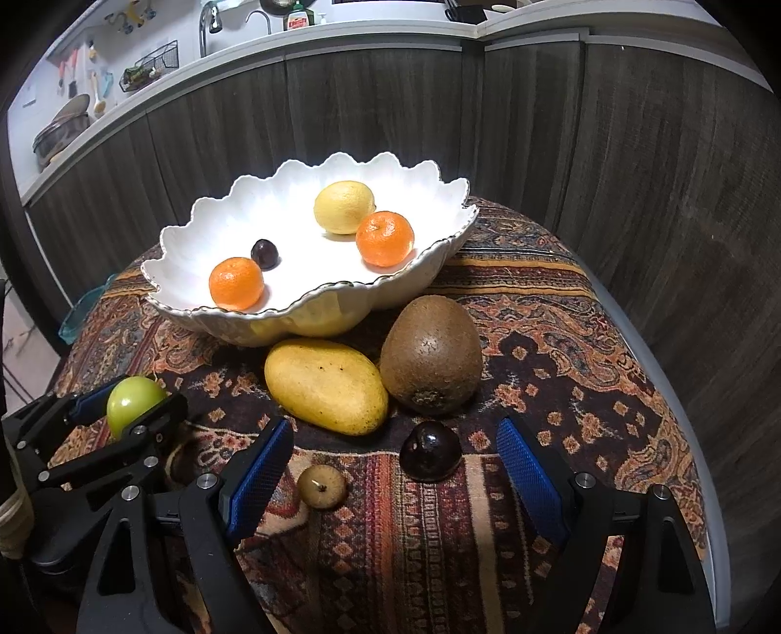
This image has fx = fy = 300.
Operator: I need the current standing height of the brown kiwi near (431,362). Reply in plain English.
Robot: I'd say 51 mm.
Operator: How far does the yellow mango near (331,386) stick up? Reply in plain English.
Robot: I'd say 32 mm.
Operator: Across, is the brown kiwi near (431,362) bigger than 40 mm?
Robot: yes
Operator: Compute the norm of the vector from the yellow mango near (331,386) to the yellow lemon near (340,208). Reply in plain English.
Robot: Just about 180 mm.
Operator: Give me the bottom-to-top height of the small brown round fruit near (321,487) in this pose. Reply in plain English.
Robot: I'd say 19 mm.
